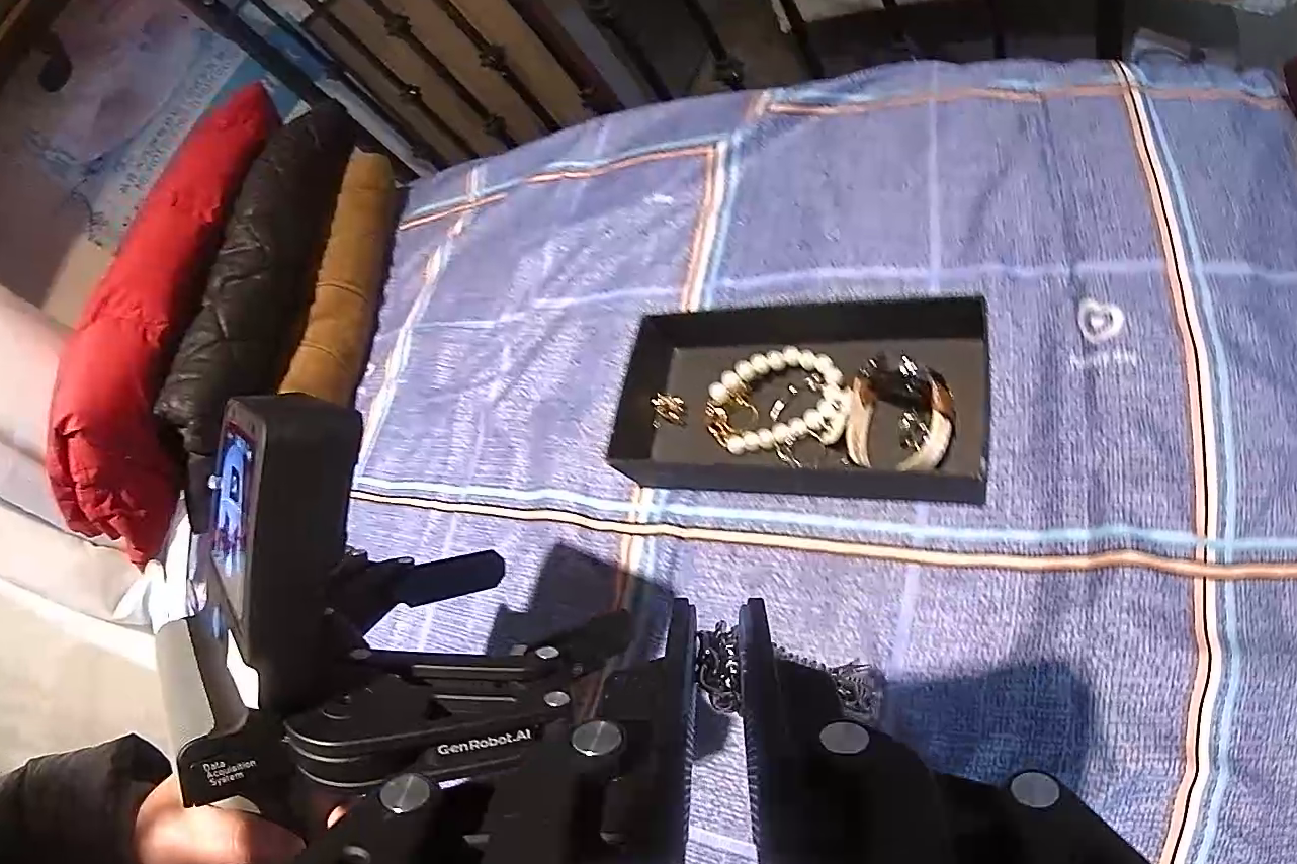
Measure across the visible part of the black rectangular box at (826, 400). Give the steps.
Actual size ≈ 20.1 cm
Endpoints: (620, 400), (988, 400)
Apparent size = 988 - 620 = 368 px
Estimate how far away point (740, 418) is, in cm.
35.4
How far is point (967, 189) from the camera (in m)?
0.332
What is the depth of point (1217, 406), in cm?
23.3
